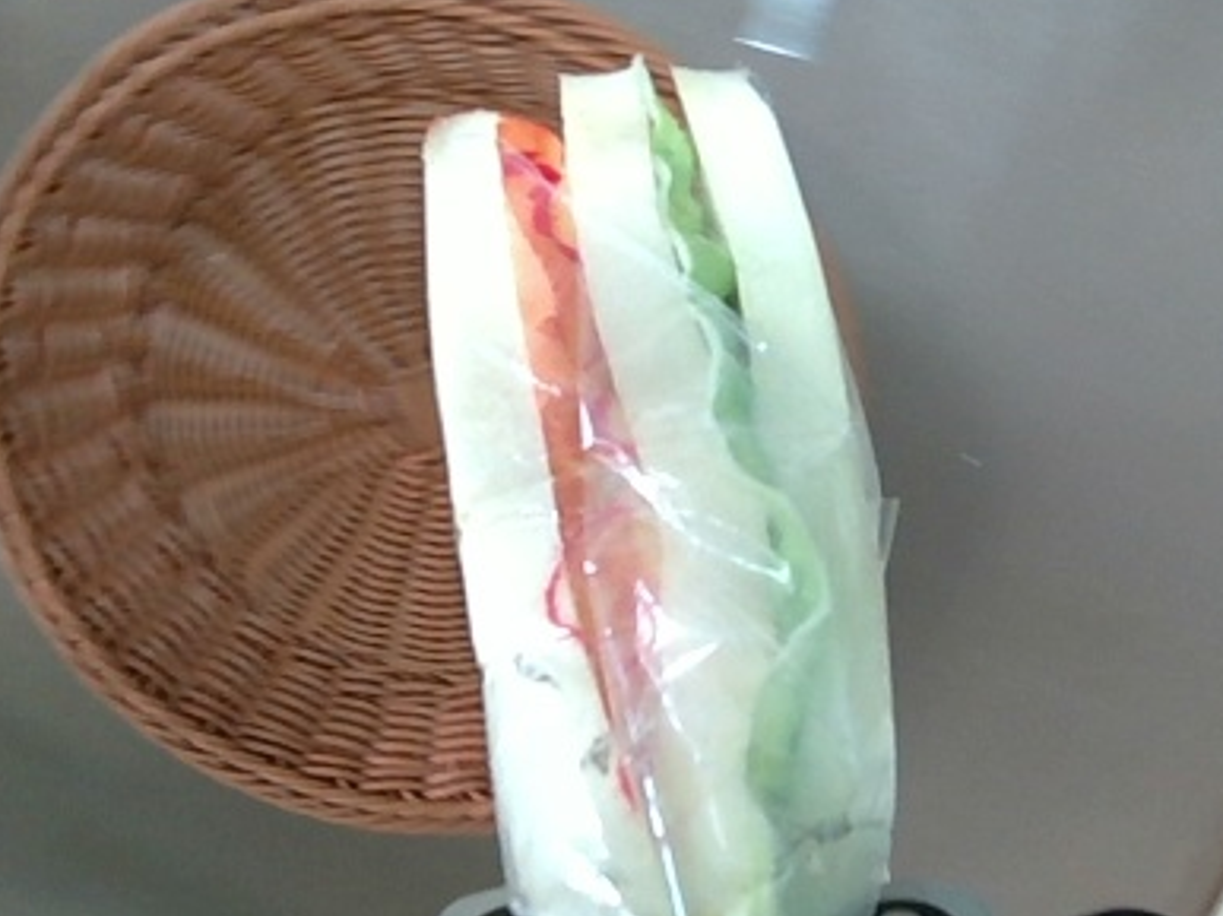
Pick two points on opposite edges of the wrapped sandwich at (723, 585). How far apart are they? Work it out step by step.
Physical size ~ 4.5 cm
Opposite edges: (471, 621), (885, 562)
Size in the image = sqrt((885 - 471)**2 + (621 - 562)**2) = 418 px
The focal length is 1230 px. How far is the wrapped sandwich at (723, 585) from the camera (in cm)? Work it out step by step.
Distance = focal length * physical size / size in the image = 1230 * 4.5 / 418 = 13.2 cm
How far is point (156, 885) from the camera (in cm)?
49.5
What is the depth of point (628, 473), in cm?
13.3
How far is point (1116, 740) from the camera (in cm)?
49.0
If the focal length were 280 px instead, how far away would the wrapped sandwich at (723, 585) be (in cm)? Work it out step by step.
Distance = focal length * physical size / size in the image = 280 * 4.5 / 418 = 3.0 cm
